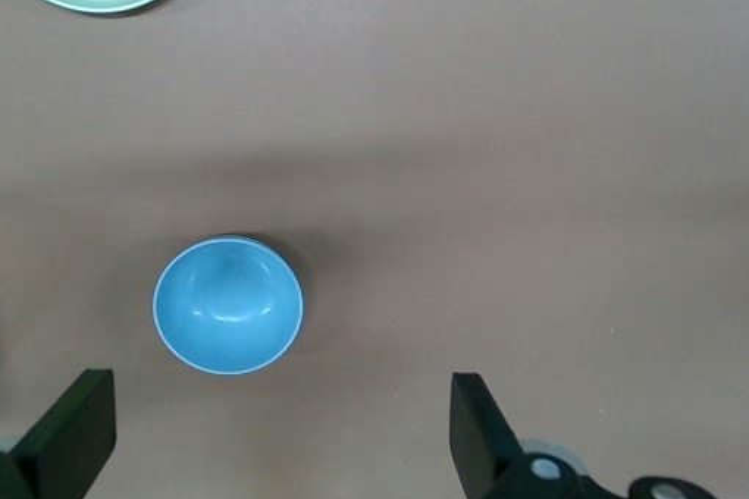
Does the blue bowl at (226, 298) measure wider than 56 mm across? True or false?
=> true
How far is the blue bowl at (226, 298) from where the picture was taken? Answer in mm. No need to be exact.
=> 561
